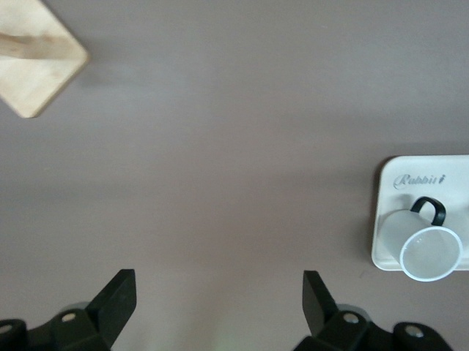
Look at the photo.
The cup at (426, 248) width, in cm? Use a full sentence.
A gripper closing on the cup at (426, 248) needs an opening of about 8.9 cm.
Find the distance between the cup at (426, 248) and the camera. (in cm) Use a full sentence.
From the lens, the cup at (426, 248) is about 50.1 cm away.
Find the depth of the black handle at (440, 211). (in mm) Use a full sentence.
From the lens, the black handle at (440, 211) is about 436 mm away.
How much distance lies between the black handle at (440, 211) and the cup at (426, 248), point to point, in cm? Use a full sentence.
The segment joining the black handle at (440, 211) and the cup at (426, 248) has a length of 10.0 cm.
